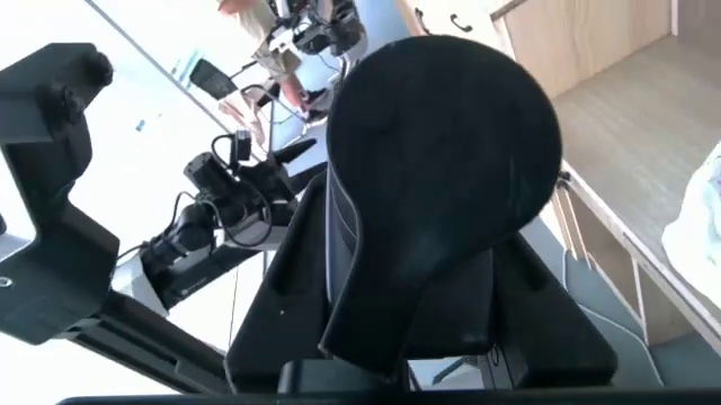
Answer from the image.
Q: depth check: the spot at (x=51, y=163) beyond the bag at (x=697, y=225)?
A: No
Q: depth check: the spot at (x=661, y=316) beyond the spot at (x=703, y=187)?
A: Yes
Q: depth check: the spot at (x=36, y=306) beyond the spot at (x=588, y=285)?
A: No
